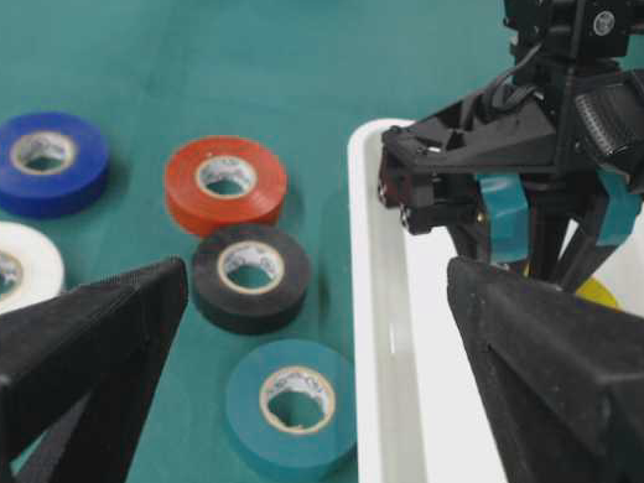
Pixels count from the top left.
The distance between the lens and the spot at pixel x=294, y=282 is 0.43 meters.
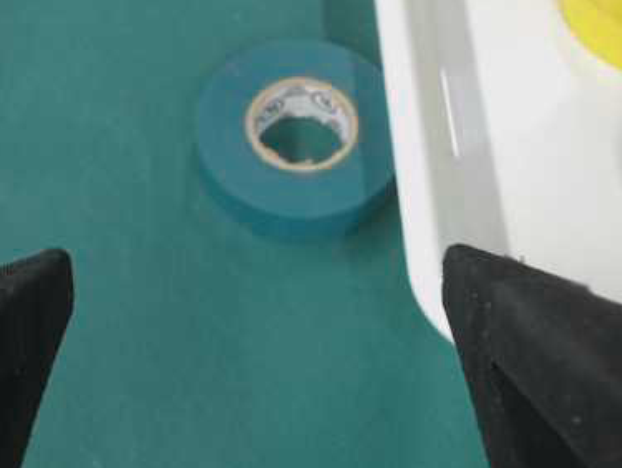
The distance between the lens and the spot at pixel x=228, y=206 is 0.35 meters.
